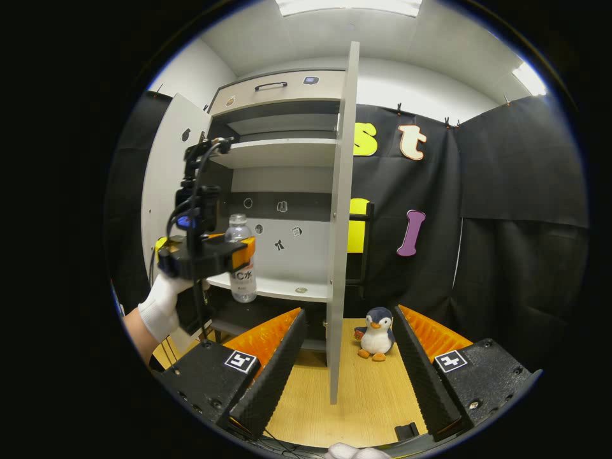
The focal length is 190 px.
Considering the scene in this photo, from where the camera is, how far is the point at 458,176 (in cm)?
88.4

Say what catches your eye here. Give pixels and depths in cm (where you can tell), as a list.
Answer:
- wooden bench [357,389]
- lone grey cabinet [281,86]
- toy penguin [374,324]: 51.5 cm

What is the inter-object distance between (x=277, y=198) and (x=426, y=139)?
3.337 ft

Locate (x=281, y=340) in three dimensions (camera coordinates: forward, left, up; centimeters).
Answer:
(10.1, 2.0, -7.7)

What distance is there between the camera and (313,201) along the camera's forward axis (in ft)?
2.141

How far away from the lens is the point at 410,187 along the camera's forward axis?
3.133 ft

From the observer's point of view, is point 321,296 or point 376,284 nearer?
point 321,296

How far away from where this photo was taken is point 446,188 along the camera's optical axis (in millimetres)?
913

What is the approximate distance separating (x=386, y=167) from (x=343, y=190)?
89.7 cm

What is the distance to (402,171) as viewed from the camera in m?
0.944

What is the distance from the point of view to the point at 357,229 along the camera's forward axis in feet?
3.175

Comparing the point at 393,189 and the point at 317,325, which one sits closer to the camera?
the point at 317,325

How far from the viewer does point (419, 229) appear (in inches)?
38.08

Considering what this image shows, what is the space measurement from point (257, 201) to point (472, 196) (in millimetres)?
1148

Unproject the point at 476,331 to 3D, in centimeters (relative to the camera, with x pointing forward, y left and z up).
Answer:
(59.1, -94.2, -66.4)

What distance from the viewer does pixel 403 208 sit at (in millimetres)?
967

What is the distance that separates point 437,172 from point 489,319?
1.053 m

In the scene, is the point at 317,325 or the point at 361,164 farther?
the point at 361,164
